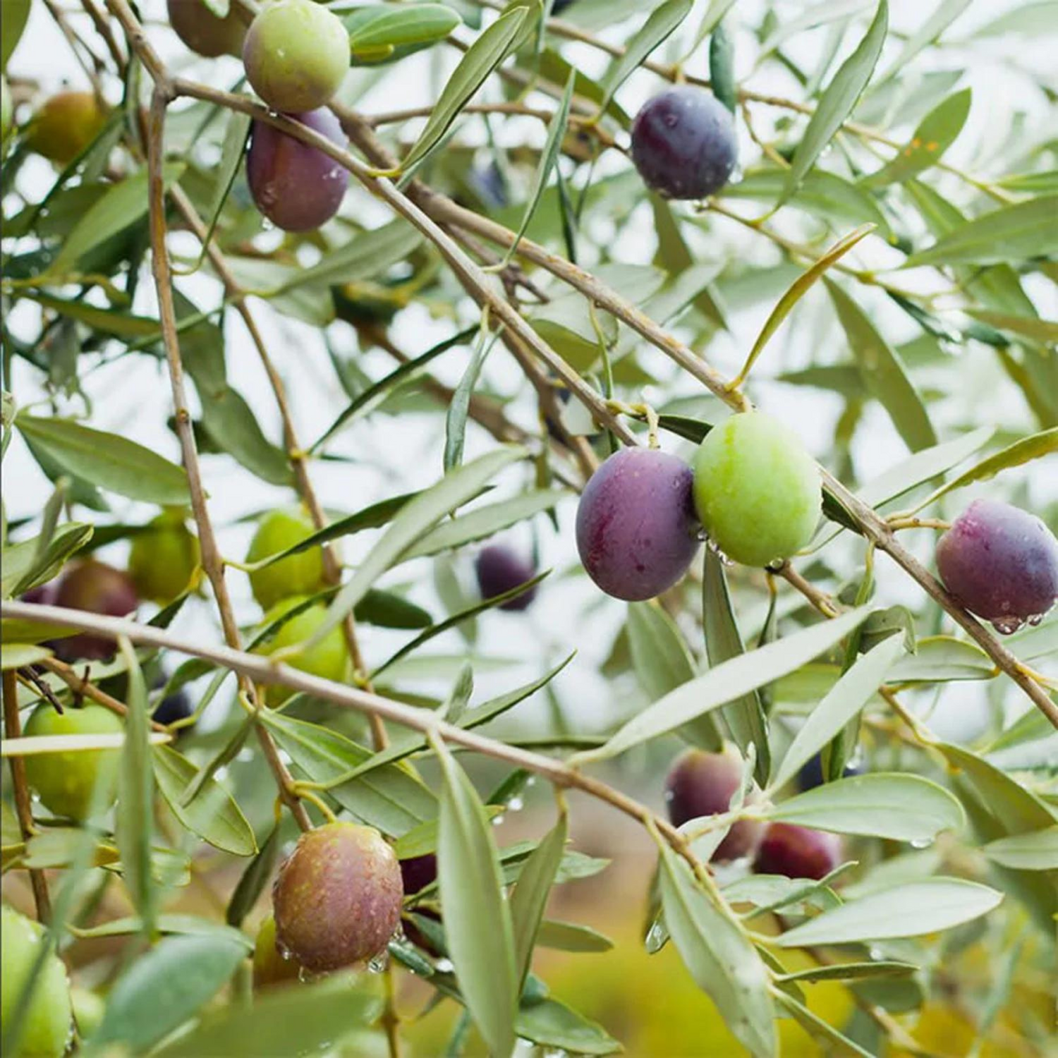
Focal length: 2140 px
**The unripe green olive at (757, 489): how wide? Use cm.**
1.9 centimetres

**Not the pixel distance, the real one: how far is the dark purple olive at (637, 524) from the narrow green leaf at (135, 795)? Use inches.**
3.4 inches

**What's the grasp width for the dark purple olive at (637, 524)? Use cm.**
1.9 centimetres

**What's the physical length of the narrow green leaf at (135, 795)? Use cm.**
4.0 centimetres

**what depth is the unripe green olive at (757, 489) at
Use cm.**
31.2 centimetres

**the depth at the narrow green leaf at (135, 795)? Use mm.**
286 millimetres

